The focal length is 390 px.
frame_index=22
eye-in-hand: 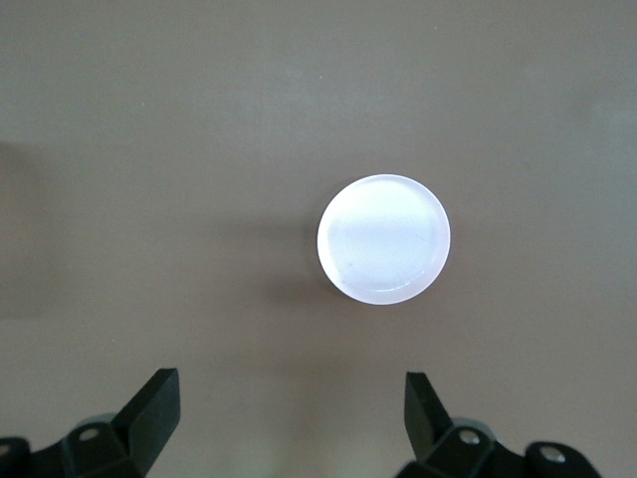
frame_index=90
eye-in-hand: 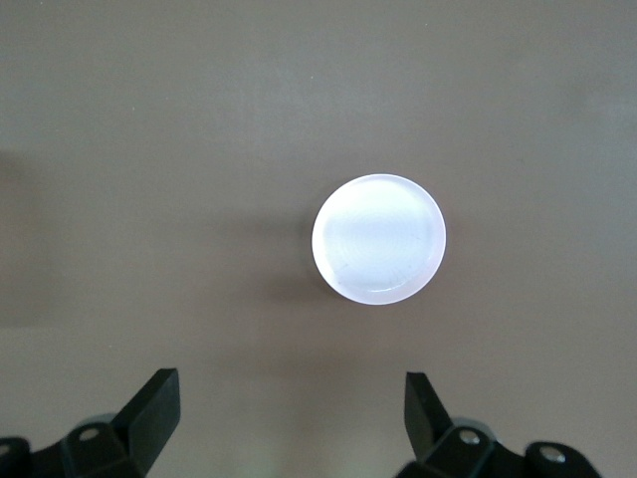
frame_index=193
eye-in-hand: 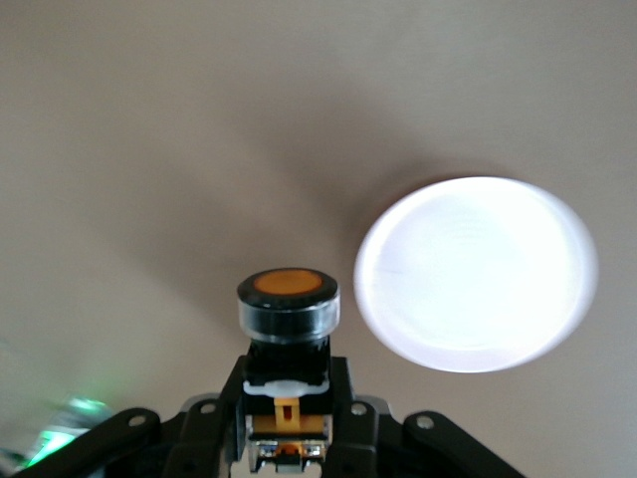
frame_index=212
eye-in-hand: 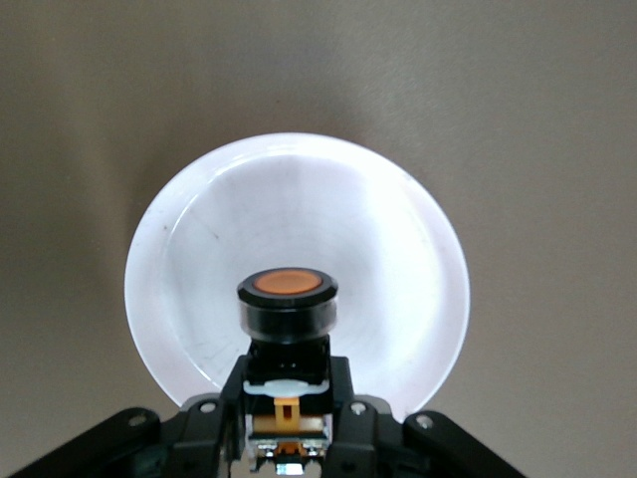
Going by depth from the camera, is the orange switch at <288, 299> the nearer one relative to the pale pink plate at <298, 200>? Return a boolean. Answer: true
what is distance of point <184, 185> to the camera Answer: 7.7 in
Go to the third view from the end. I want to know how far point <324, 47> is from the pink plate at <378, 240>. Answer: 10.5 in
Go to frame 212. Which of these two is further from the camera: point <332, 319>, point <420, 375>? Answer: point <420, 375>
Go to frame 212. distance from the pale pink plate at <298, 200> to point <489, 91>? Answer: 4.4 in
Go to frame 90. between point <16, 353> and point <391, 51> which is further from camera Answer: point <16, 353>
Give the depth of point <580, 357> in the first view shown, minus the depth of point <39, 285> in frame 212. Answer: 14.3 in
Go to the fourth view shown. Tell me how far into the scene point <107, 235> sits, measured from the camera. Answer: 8.6 in
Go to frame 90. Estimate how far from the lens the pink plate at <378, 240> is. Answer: 21.4 in
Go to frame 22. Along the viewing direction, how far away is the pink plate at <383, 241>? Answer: 21.5 in
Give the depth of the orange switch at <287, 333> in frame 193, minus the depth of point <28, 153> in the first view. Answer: -16.0 in
